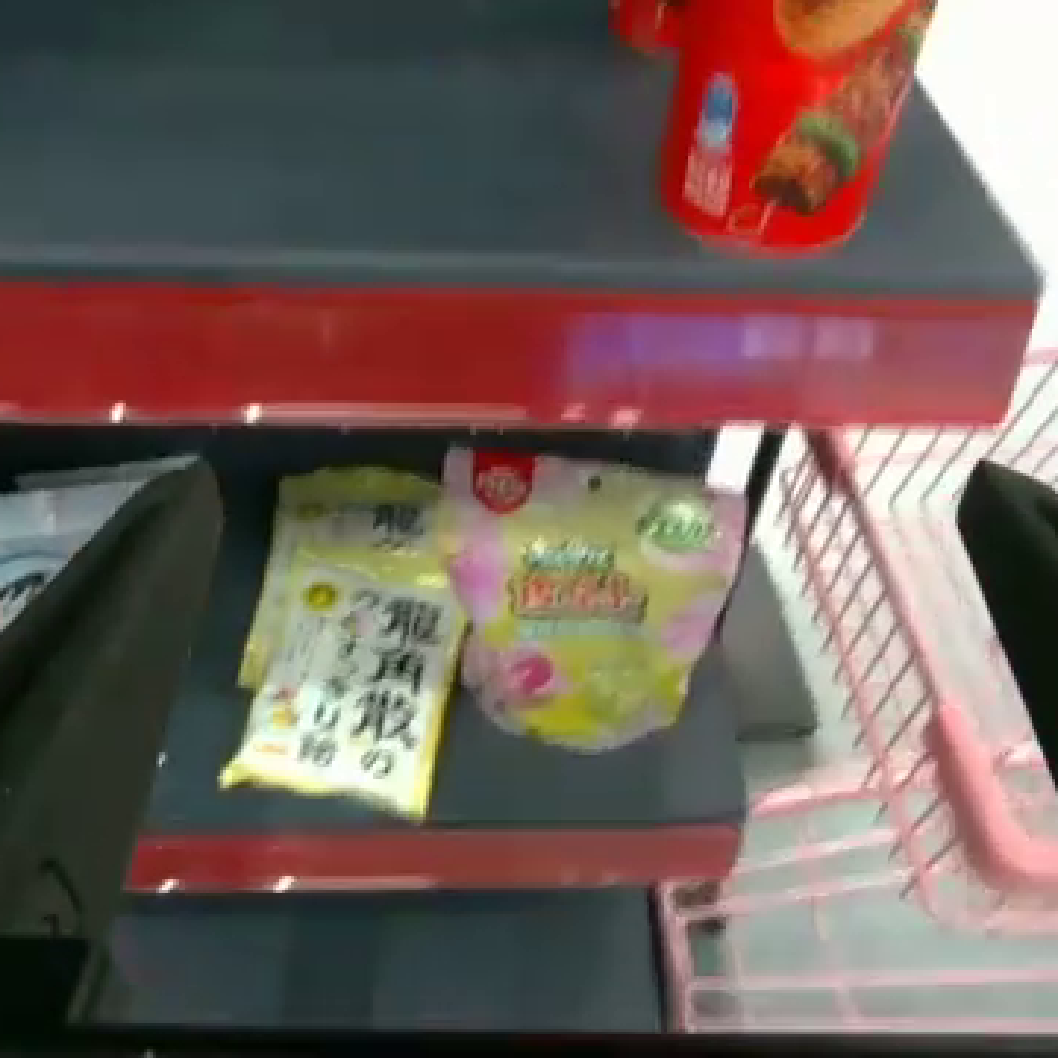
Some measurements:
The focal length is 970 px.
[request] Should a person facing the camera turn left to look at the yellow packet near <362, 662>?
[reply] No.
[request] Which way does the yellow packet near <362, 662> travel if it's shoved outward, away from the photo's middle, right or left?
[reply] Left.
